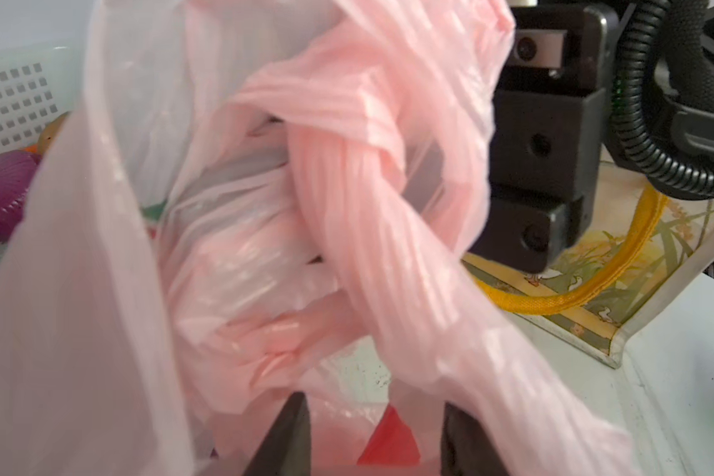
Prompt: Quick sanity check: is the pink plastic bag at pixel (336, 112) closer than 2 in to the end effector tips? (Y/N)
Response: N.

